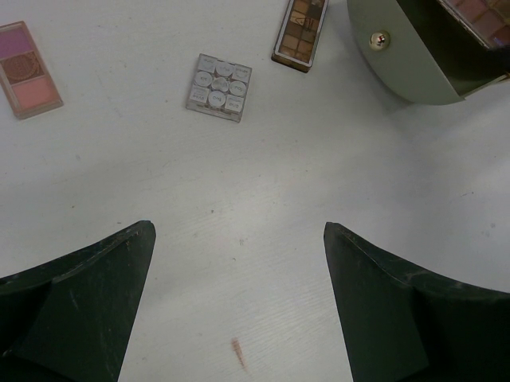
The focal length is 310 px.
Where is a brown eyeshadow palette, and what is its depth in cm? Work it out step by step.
Location: (298, 36)
Opposite edges: (281, 25), (318, 36)
Size in the image = √((318 − 281)² + (36 − 25)²) = 39 px
Real size ≈ 5.1 cm
Distance = focal length × real size / size in the image = 310 × 5.1 / 39 = 40.5 cm
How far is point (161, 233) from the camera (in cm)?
31.9
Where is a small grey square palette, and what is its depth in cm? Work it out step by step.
Location: (220, 83)
Opposite edges: (192, 80), (246, 95)
Size in the image = √((246 − 192)² + (95 − 80)²) = 56 px
Real size ≈ 6.3 cm
Distance = focal length × real size / size in the image = 310 × 6.3 / 56 = 34.9 cm
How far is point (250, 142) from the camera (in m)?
0.36
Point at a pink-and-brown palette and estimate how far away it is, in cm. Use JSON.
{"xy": [25, 79], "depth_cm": 32.4}
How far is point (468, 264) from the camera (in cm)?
37.8
